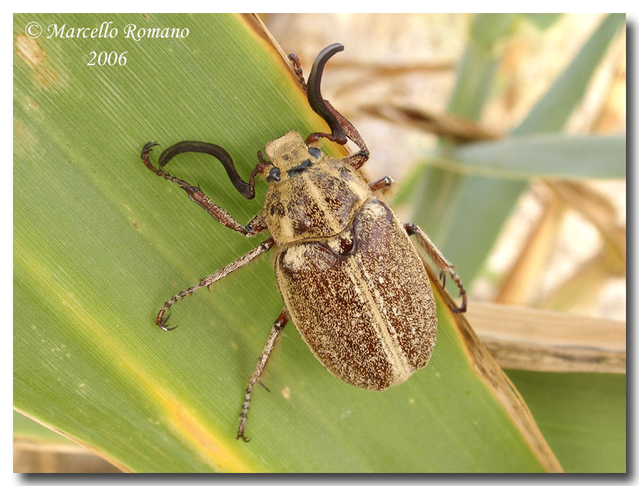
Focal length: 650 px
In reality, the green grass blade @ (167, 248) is 5 cm wide.
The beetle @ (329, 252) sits 8 cm from the camera.
